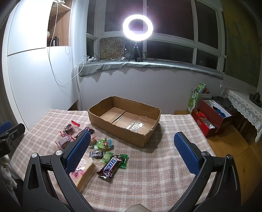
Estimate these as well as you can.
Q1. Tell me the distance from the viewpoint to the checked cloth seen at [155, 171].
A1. 22.2 centimeters.

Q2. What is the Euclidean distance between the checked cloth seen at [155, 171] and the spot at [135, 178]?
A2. 5.9 centimeters.

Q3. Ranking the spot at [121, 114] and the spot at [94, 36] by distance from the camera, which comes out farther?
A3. The spot at [94, 36].

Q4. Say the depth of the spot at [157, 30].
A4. 122.2 centimeters.

